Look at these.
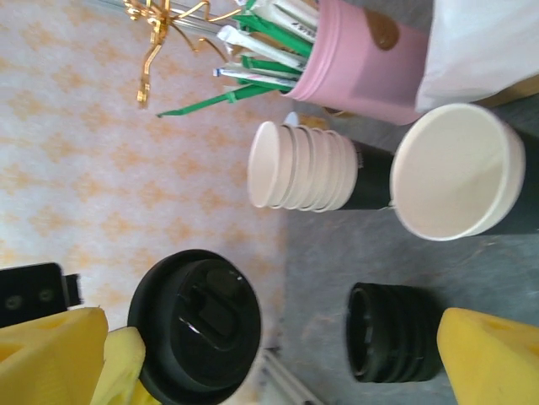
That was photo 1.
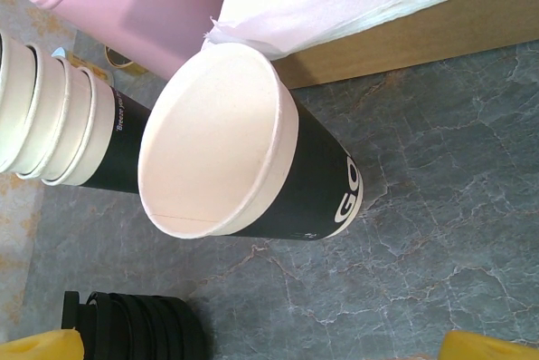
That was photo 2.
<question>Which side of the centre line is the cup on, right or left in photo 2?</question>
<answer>left</answer>
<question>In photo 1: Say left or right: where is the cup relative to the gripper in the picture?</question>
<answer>right</answer>
